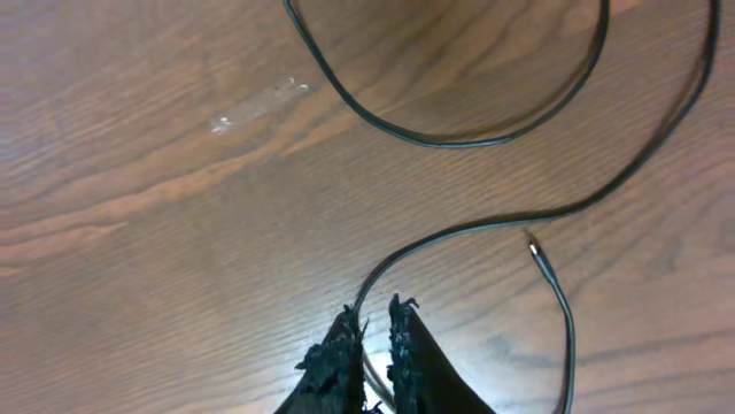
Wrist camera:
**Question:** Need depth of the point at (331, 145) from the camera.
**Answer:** Approximately 285 mm.

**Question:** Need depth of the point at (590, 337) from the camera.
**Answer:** Approximately 262 mm.

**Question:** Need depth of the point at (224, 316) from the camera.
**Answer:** Approximately 294 mm.

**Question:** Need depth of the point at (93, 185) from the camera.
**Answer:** Approximately 309 mm.

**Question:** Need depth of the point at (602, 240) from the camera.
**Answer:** Approximately 261 mm.

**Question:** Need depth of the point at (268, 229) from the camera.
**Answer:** Approximately 291 mm.

